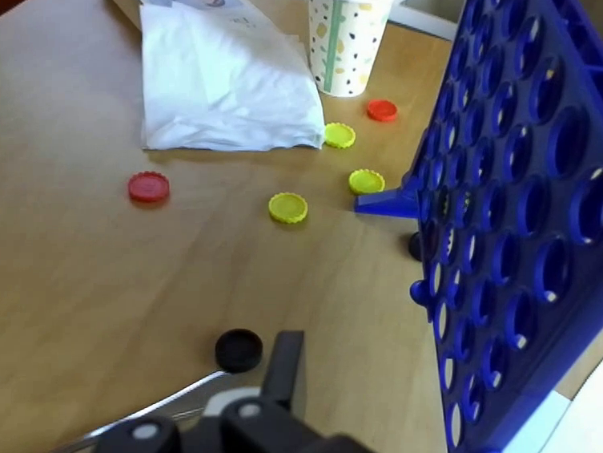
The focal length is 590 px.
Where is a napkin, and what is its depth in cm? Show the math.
Location: (230, 92)
Edges: (142, 77), (311, 77)
Span in the image = 311 - 142 = 169 px
Physical span: about 16.4 cm
Depth = focal length * physical span / span in the image = 590 * 16.4 / 169 = 57.3 cm
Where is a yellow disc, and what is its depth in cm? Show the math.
Location: (287, 206)
Edges: (268, 208), (307, 208)
Span in the image = 307 - 268 = 39 px
Physical span: about 3.3 cm
Depth = focal length * physical span / span in the image = 590 * 3.3 / 39 = 49.9 cm
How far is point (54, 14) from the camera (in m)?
0.629
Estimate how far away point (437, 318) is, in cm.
36.5
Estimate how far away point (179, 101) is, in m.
0.550
